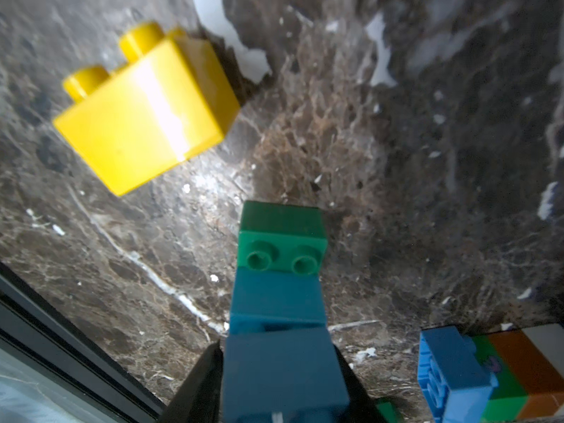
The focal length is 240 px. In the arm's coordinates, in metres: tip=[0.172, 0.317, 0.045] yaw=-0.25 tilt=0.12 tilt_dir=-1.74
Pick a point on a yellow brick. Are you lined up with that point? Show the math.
Yellow brick: pixel (148, 117)
Where the gripper would land: (269, 284)
Offset right in the image ≈ -0.025 m
Offset up in the image ≈ 0.083 m
Image right, in the arm's axes = (cos(yaw), sin(yaw)) = (cos(-0.25), sin(-0.25)) = (0.969, -0.247)
Image up, in the arm's axes = (-sin(yaw), cos(yaw)) = (0.247, 0.969)
Move = offset right × image right + offset up × image up = -0.025 × (0.969, -0.247) + 0.083 × (0.247, 0.969) = (-0.004, 0.087) m
New position = tip + move = (0.172, 0.317) + (-0.004, 0.087) = (0.168, 0.404) m
Distance to move = √((-0.004)² + 0.087²) = 0.087 m
Lined up (within 0.02 m)? 0.087 ≥ 0.02, so no
